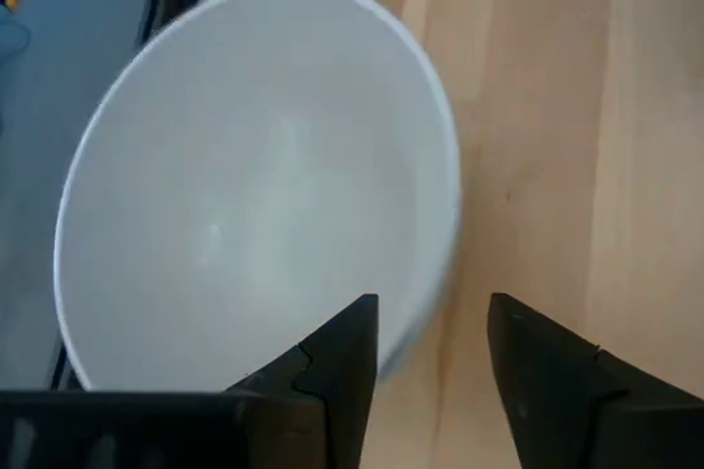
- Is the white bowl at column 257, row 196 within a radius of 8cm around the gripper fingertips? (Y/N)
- N.
